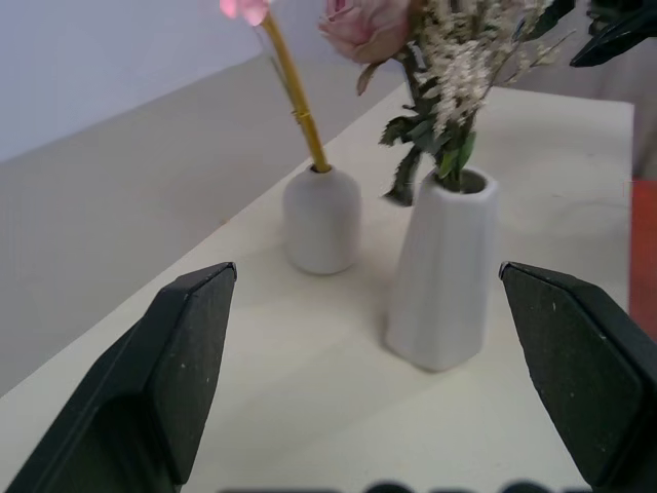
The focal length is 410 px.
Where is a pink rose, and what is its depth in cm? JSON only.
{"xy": [365, 30], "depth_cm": 19.3}
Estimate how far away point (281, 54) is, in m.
0.276
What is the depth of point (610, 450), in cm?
6.5
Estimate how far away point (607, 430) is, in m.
0.065
